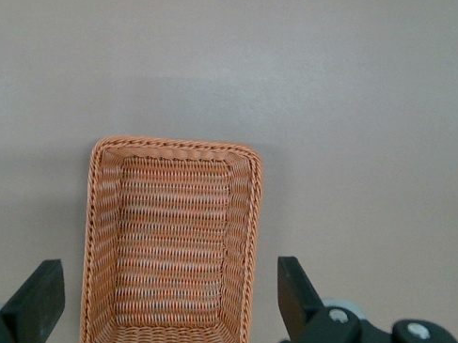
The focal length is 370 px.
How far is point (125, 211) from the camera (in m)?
0.57
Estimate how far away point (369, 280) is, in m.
0.59
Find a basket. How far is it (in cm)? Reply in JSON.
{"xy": [175, 203], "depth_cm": 57.3}
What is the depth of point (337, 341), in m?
0.09
